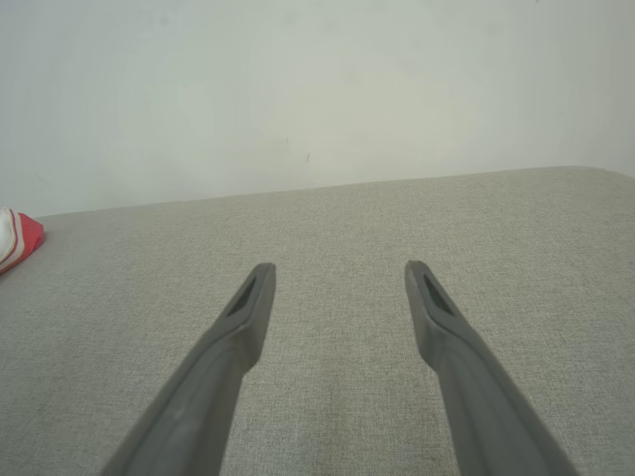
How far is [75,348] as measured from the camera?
0.881ft

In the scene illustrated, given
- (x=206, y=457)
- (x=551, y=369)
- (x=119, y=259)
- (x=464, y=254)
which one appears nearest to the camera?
(x=206, y=457)

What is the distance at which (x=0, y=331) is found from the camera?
0.306 m

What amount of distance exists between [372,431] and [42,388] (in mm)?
243

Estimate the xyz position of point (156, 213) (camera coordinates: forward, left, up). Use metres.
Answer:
(0.484, 0.225, 0.034)

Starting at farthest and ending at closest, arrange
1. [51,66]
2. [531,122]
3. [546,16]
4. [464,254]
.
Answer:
1. [51,66]
2. [531,122]
3. [546,16]
4. [464,254]

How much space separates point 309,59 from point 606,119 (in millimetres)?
508

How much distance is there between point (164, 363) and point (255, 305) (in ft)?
0.615

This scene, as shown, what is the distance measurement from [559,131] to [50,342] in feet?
2.425

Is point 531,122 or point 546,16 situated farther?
point 531,122

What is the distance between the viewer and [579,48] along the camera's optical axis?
0.462 m

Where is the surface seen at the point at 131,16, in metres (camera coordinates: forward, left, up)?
(0.554, 0.292, 0.350)

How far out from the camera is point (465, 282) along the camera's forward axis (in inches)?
9.79

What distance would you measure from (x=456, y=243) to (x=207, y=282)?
0.234m

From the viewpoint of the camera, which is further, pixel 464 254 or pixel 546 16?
pixel 546 16

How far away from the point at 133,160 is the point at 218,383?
2.384ft

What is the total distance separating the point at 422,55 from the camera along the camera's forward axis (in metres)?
0.509

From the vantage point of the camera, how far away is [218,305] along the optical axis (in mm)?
276

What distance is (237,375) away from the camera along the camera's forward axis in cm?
8.1

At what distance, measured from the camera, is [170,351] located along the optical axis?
24.6 cm

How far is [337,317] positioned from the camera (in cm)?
24.3

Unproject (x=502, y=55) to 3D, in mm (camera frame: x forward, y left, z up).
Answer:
(487, -287, 285)
